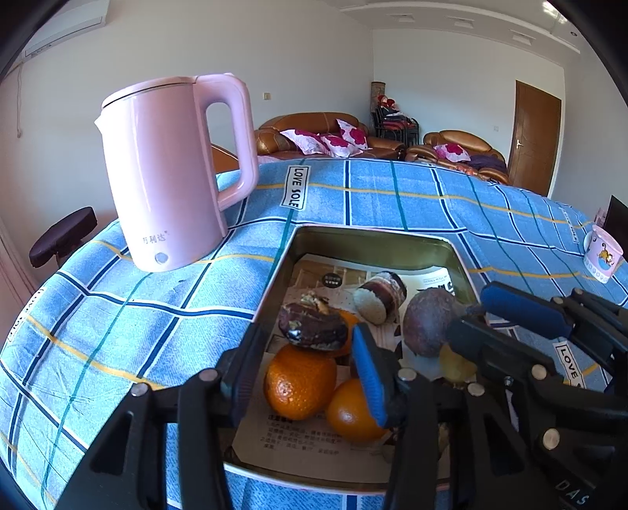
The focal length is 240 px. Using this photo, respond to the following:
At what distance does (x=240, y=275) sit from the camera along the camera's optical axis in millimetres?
229

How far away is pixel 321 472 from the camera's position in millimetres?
97

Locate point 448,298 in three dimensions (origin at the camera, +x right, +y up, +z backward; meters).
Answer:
(0.092, -0.020, -0.136)

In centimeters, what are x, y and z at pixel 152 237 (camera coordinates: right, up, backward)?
(-17.1, 3.5, -22.4)

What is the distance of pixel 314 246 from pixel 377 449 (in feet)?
0.609

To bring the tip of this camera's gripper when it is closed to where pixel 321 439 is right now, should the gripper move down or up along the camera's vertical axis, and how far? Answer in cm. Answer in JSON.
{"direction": "down", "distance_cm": 6.5}

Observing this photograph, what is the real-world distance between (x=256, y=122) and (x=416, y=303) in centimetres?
269.7

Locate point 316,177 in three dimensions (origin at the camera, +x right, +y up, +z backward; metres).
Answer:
(0.014, 0.142, -0.357)

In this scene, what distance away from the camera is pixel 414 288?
211 millimetres

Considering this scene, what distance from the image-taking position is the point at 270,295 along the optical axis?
158mm

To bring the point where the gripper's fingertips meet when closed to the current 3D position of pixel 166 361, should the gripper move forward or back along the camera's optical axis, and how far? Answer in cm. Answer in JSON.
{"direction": "forward", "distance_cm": 2.2}

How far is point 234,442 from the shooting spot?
0.110 metres

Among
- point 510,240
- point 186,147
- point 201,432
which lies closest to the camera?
point 201,432

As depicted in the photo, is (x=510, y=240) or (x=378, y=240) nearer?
(x=378, y=240)

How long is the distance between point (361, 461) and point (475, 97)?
4544 mm

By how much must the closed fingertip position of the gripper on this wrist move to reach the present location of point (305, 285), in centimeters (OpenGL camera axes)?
(-0.2, 1.9, -9.0)

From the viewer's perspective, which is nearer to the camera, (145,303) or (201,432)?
(201,432)

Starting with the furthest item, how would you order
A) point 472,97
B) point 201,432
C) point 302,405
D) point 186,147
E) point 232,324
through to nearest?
1. point 472,97
2. point 186,147
3. point 232,324
4. point 302,405
5. point 201,432

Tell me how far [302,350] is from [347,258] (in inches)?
5.42

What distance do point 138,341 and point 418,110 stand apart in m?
4.584

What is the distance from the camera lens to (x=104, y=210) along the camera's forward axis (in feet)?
4.573

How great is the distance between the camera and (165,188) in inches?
8.31

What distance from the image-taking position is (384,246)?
0.220 meters

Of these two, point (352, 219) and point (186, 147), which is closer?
point (186, 147)

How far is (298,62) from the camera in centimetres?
216.4

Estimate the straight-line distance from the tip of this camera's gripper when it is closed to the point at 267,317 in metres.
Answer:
0.040

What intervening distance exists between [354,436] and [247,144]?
0.940 ft
